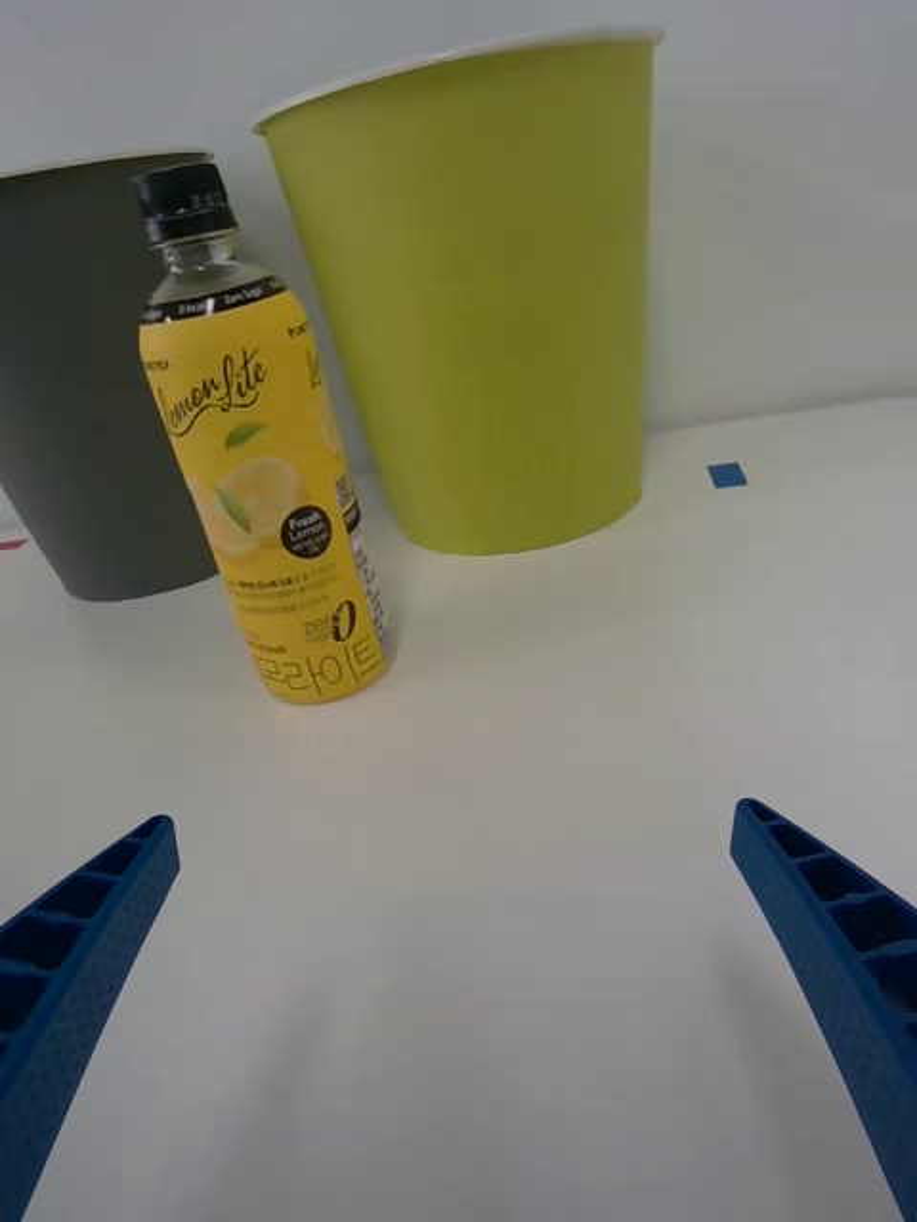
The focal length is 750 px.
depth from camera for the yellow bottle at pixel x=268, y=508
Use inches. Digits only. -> 11.1
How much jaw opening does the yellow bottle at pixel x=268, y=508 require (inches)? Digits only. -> 2.4
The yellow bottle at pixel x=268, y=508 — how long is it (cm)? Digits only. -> 20.7
